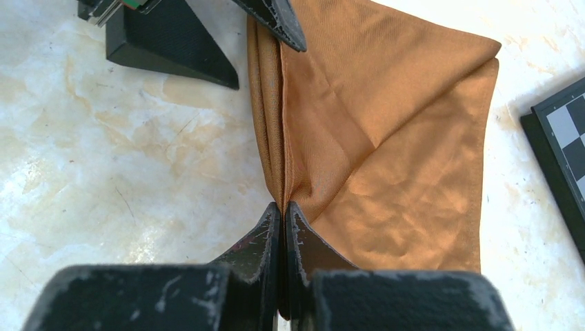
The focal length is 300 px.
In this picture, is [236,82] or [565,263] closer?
[236,82]

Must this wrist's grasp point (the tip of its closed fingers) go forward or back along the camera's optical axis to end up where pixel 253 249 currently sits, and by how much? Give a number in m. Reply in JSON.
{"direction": "back", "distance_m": 0.061}

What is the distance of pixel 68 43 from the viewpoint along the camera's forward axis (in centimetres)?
18.2

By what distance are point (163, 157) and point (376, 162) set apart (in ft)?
0.507

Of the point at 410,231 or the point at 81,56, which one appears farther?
the point at 410,231

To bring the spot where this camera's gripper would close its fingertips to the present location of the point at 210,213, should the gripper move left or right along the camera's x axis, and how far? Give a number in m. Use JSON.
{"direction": "left", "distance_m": 0.050}

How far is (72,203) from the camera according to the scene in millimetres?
171

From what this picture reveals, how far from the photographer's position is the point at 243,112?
212mm

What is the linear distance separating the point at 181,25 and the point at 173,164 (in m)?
0.086

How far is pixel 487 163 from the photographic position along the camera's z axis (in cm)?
28.2

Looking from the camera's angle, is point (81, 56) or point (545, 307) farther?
point (545, 307)

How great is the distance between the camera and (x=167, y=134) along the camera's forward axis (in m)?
0.193

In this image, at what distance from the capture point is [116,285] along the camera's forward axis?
0.104ft

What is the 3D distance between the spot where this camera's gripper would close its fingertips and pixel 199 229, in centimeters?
7.3

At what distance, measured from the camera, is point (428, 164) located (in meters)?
0.247

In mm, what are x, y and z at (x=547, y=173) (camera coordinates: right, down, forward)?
(260, 6, 301)

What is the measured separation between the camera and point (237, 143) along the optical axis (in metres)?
0.207

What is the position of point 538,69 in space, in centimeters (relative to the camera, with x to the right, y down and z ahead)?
(27.3, -10.9, 32.8)

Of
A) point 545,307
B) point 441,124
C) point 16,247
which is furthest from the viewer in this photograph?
point 545,307

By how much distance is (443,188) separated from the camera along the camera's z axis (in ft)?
0.819

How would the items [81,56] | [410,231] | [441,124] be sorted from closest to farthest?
[81,56] → [410,231] → [441,124]

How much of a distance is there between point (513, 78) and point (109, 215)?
389mm

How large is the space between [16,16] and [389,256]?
0.939ft

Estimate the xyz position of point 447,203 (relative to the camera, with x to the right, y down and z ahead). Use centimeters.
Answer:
(13.0, 3.0, 24.9)

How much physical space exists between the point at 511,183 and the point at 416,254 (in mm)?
143

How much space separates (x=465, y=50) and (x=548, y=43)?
163 millimetres

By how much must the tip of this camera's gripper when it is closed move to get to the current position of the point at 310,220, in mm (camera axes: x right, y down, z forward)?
(16, 15, 52)
